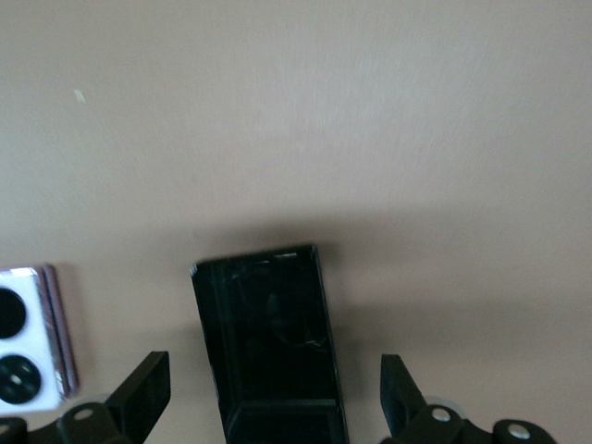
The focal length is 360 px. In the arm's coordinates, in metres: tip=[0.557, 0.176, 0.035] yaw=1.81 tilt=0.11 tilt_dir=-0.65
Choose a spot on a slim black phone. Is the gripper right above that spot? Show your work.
Slim black phone: at (264, 314)
Spot straight below the gripper: (284, 333)
Gap right in the picture ≈ -0.011 m
Gap up in the picture ≈ 0.011 m
Picture right, in the arm's axes = (cos(yaw), sin(yaw)) = (cos(1.81), sin(1.81)) = (-0.237, 0.972)
Picture up, in the arm's axes = (-sin(yaw), cos(yaw)) = (-0.972, -0.237)
Move = gap right * picture right + gap up * picture up = -0.011 * (-0.237, 0.972) + 0.011 * (-0.972, -0.237) = (-0.008, -0.013) m
Goal = tip + move = (0.557, 0.176) + (-0.008, -0.013) = (0.549, 0.163) m
Distance to move = sqrt((-0.008)^2 + (-0.013)^2) = 0.015 m
Lined up (within 0.02 m)? 0.015 < 0.02, so yes
